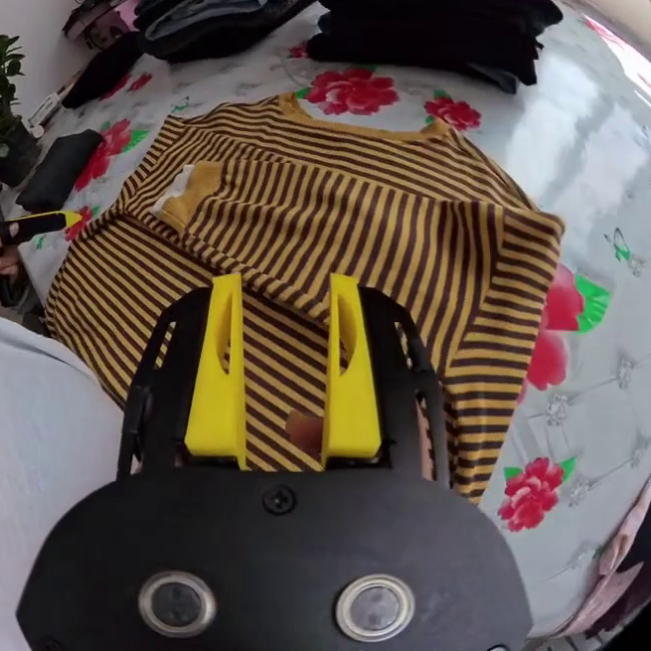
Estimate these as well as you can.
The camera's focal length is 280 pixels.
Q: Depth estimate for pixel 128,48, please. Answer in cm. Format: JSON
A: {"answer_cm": 44.9}
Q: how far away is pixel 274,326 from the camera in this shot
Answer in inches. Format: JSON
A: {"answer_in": 11.0}
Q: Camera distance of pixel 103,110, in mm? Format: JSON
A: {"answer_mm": 450}
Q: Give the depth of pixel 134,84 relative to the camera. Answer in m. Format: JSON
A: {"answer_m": 0.452}
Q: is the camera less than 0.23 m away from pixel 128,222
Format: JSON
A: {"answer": false}
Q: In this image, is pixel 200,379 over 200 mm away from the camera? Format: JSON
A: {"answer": false}
